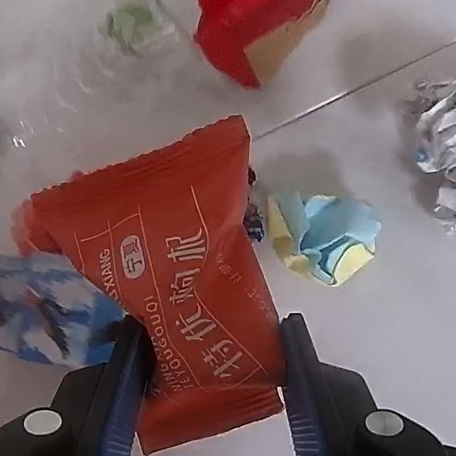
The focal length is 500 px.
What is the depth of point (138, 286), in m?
0.117
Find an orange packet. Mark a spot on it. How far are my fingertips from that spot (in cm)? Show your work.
Where the fingertips would meet: pixel (215, 345), depth ≈ 12.9 cm
Orange packet: pixel (181, 272), depth ≈ 11.6 cm
Forward = object depth − fingertip depth = 11.6 − 12.9 = -1.3 cm
Right of the fingertips ≈ -0.8 cm
Down from the fingertips ≈ -2.1 cm
Straight-line distance = √(forward² + right² + down²) = √((-1.3)² + (-0.8)² + (-2.1)²) = 2.6 cm
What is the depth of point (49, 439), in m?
0.073
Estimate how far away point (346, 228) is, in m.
0.184
